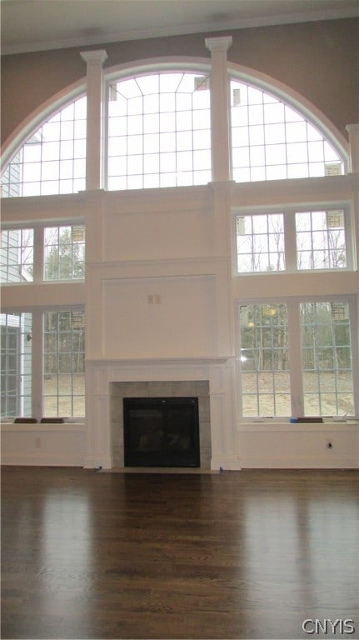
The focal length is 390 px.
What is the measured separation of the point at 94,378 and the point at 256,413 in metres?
2.17

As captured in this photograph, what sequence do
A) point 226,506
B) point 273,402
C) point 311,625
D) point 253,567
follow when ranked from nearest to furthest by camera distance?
point 311,625
point 253,567
point 226,506
point 273,402

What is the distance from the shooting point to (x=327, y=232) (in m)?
5.20

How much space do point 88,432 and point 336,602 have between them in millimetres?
3532

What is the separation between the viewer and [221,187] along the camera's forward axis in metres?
5.07

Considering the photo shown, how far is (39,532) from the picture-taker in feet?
10.6

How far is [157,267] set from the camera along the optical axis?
5.10 metres

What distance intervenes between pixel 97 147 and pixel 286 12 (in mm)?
3056

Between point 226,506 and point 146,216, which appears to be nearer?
point 226,506

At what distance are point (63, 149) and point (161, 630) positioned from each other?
5.76 meters

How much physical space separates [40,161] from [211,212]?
2.72 m

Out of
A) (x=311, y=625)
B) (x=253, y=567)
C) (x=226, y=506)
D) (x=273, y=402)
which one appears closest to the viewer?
(x=311, y=625)

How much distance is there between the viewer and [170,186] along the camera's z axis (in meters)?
5.38

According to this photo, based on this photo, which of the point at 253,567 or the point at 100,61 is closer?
the point at 253,567

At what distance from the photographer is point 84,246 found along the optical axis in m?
5.54

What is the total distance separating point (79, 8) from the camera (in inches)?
202

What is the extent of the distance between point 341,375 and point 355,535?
231cm

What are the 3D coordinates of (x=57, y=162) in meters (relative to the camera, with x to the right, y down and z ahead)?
(-1.78, -2.31, 5.75)

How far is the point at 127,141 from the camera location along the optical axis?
18.4 feet

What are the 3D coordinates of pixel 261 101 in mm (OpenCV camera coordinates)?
(1132, -3032, 5449)

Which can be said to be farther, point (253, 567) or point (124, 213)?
point (124, 213)

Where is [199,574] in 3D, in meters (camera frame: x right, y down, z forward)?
(0.13, 1.64, 2.54)

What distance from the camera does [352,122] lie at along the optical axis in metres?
5.14
